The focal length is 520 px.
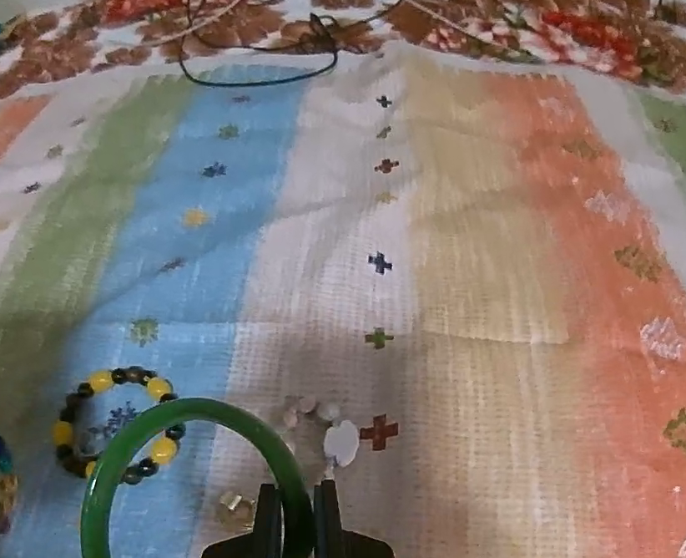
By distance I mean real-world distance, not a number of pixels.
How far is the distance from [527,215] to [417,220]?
0.286ft

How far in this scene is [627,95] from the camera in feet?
1.750

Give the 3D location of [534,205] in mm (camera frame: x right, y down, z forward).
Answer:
(148, -61, 379)

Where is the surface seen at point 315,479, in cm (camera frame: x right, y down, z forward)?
(-1.3, 9.5, 23.1)

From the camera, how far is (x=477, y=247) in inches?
13.42

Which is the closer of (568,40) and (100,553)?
(100,553)

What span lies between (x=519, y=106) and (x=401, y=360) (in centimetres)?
35.1

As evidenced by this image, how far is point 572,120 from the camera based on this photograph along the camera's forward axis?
0.481 meters

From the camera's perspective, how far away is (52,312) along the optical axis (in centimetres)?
31.8

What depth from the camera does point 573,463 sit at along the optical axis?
23.3 centimetres

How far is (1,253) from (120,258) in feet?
0.419

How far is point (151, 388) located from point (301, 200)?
0.602ft

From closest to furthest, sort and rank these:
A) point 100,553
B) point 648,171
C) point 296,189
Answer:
point 100,553, point 296,189, point 648,171

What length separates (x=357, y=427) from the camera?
25.1 cm

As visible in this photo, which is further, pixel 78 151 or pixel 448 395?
pixel 78 151

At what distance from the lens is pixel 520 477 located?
0.751 ft

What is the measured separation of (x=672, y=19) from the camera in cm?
65.4

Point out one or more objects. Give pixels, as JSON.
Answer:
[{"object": "bangle", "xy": [140, 436]}]
